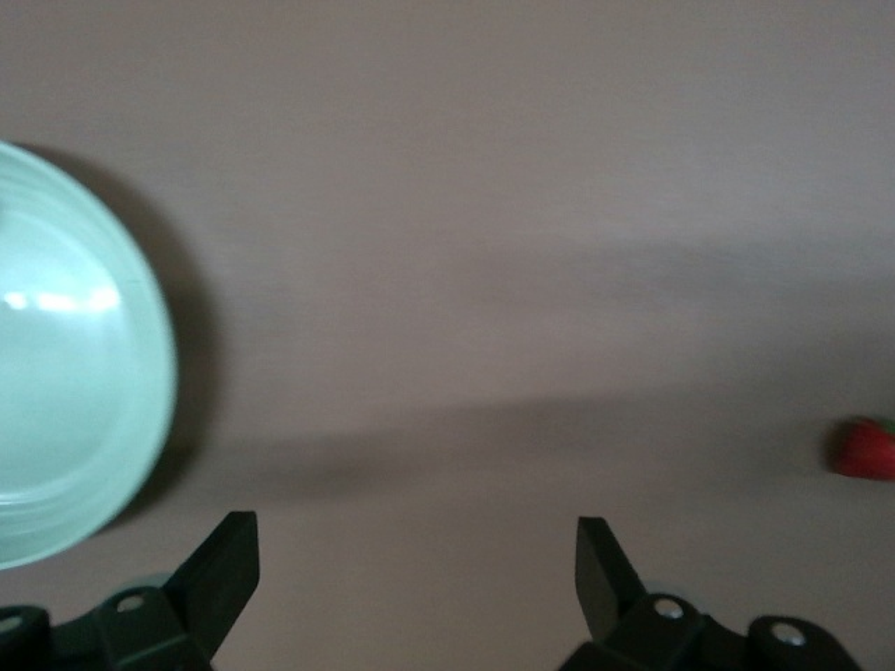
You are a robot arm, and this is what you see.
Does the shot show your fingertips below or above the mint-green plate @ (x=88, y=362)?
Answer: below
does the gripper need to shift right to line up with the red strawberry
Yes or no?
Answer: yes
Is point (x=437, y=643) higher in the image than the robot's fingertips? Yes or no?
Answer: no
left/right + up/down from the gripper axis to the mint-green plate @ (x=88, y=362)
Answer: 6.5in left, 1.7in up
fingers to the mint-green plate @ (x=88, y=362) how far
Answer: around 7.7in
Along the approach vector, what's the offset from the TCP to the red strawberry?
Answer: around 4.3in
